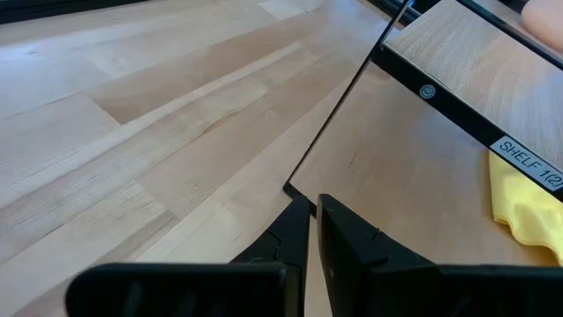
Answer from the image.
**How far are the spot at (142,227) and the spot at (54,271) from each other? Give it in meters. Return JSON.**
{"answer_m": 0.050}

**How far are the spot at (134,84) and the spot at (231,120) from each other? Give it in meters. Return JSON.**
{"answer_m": 0.095}

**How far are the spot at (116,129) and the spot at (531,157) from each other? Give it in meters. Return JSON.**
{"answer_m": 0.271}

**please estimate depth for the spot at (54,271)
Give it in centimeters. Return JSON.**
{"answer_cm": 16.2}

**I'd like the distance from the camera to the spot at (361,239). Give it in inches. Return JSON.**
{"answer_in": 2.7}

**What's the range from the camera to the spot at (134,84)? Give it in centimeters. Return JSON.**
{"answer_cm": 26.3}

